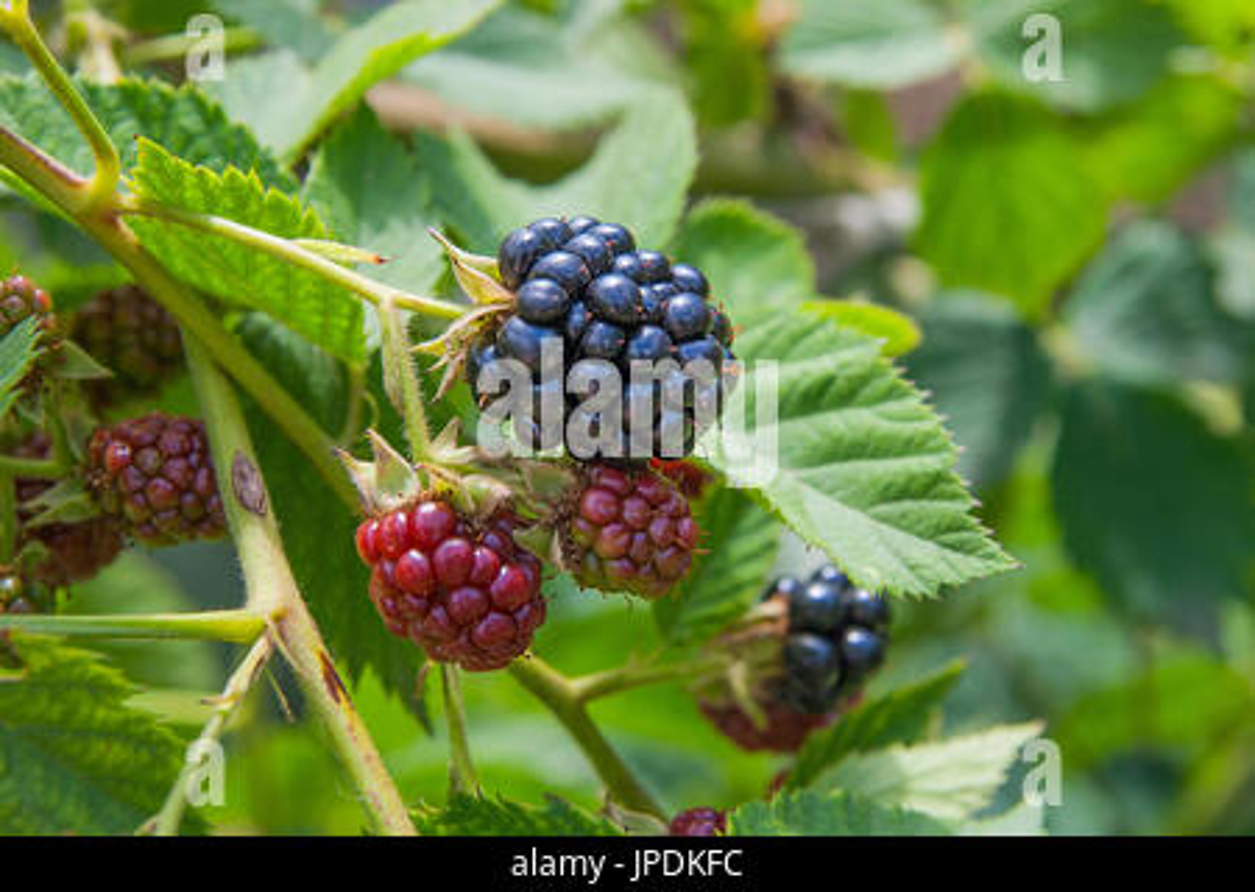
camera-to-green leaf @ 322,514 distance (cm)	22
the point at 754,255 range from camera (cm)	28
camera depth of the small green leaf @ 852,458 (cm)	21
distance between the green leaf @ 322,514 and the unripe red blackberry @ 453,583 (cm)	4
viewer distance to the ripe black blackberry @ 612,330 (cm)	19
